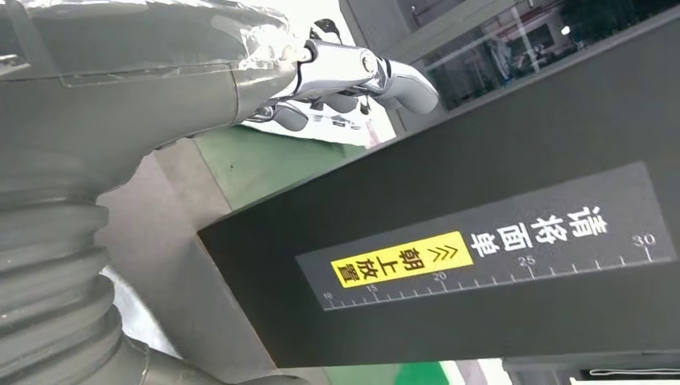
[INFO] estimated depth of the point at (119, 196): 25.1 centimeters
